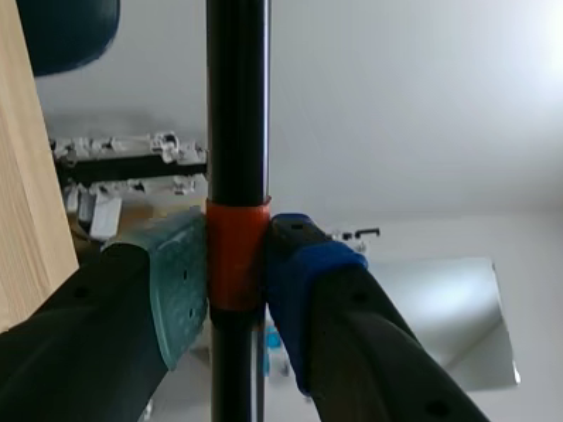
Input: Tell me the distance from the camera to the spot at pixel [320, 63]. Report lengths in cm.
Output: Around 172 cm
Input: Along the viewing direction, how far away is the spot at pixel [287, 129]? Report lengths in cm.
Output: Around 200 cm
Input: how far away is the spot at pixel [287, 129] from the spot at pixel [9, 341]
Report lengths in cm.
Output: Around 195 cm
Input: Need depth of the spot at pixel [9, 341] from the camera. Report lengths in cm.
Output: Around 7 cm
